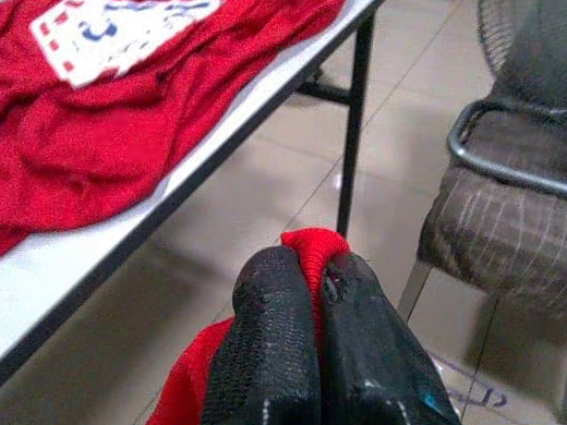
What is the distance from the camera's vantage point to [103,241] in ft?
0.859

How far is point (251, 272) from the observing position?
0.079 meters

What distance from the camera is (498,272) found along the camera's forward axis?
28.40 inches

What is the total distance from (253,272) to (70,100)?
0.324 m

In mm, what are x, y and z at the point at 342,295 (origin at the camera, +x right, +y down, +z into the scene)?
(9, 13, 70)

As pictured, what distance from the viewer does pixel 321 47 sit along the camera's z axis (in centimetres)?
44.6

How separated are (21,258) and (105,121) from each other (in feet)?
0.427

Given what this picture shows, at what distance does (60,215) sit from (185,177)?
0.083m

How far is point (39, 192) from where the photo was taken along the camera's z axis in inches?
11.05

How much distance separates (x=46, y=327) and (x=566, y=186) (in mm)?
789

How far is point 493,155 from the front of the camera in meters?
0.812

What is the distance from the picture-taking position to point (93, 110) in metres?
0.345

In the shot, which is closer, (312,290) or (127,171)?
(312,290)

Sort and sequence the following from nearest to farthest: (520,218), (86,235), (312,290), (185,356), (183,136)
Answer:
(312,290), (185,356), (86,235), (183,136), (520,218)

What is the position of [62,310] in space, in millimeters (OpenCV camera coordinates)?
(-122, 54, 236)

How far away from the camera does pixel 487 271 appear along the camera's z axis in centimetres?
72.8

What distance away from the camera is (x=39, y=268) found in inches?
9.72

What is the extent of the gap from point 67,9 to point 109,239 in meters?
0.352

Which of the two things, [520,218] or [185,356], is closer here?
[185,356]

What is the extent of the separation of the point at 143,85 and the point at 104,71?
5.5cm

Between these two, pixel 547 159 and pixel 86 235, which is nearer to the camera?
pixel 86 235

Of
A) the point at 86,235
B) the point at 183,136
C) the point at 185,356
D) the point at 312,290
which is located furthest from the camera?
the point at 183,136

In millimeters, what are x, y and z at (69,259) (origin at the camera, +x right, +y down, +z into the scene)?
(-125, 28, 251)
